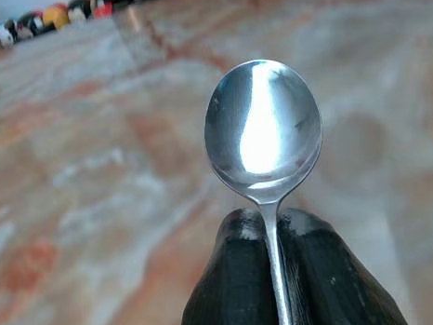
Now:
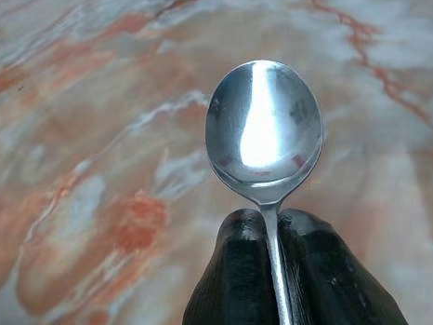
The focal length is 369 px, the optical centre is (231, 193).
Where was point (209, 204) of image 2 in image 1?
[94, 251]
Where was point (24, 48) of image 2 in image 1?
out of view
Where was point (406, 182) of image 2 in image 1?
hidden
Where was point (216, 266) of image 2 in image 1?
on the gripper
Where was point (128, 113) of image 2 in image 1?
[57, 166]
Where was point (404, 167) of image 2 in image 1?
hidden
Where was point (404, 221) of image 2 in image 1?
hidden
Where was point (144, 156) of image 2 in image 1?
[56, 206]
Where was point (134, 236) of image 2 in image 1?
[22, 279]
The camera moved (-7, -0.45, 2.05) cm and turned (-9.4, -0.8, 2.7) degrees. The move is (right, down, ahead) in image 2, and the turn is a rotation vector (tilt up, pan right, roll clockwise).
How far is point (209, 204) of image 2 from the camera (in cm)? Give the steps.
Match in image 1: (94, 251)
Lens distortion: small
With the camera's turn undone = (94, 251) rotated by (9.4, 0.8, -2.7) degrees = (103, 196)
Parallax in x = 103 - 209 = -106 px
Pixels from centre = 103 - 231 = -128 px
Depth = (focal length * move right - pixels from centre * move ahead) / parallax = (369 * (-7) - (-128) * 2.05) / (-106) = (-2583 - (-262.4)) / (-106) = -2320.6 / (-106) = 21.9 cm
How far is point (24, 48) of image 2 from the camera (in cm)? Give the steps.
Match in image 1: out of view, so can't triangulate
Estimated depth ≈ 48.9 cm
